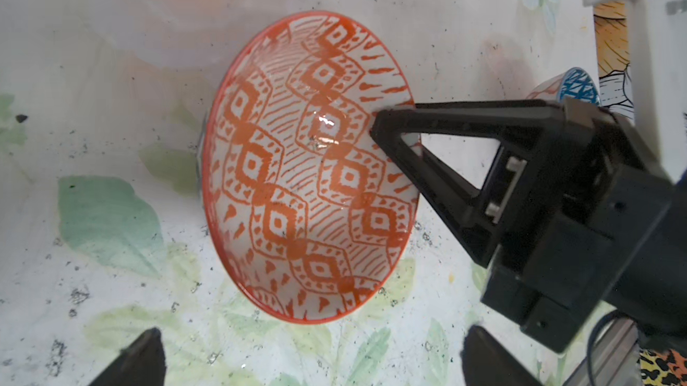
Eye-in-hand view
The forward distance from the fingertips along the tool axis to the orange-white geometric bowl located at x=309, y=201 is 89mm.
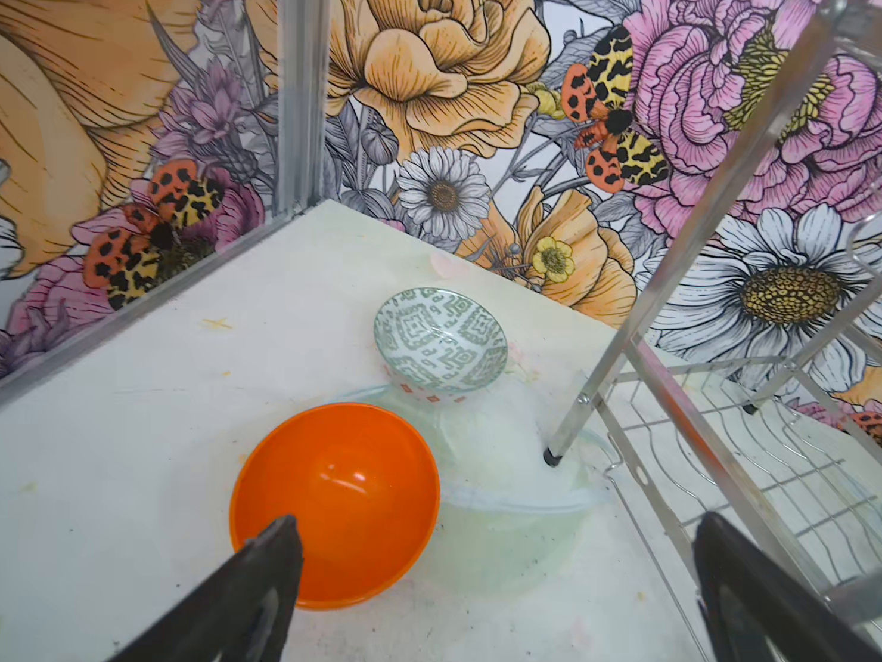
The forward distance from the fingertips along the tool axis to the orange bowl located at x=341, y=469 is 138mm.
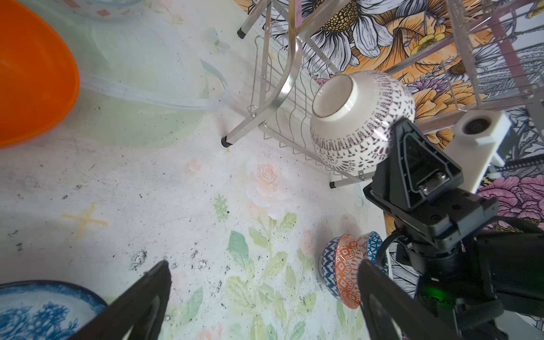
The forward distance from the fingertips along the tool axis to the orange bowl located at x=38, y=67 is 112mm.
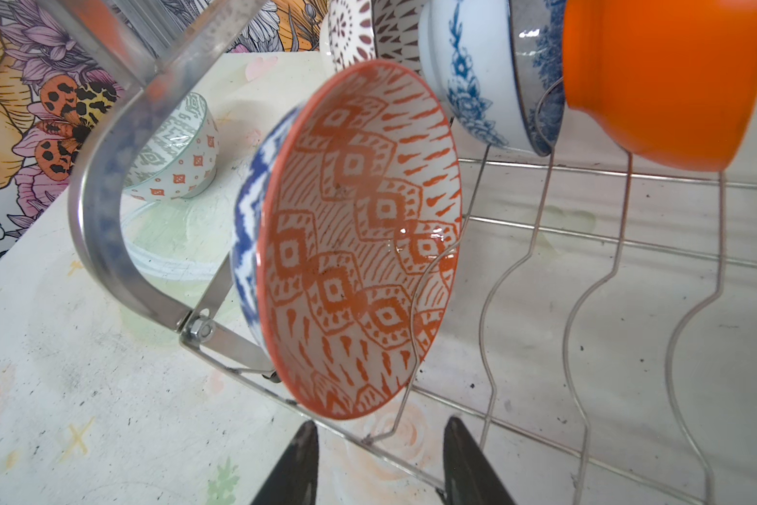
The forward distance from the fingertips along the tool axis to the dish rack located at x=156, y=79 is 78mm.
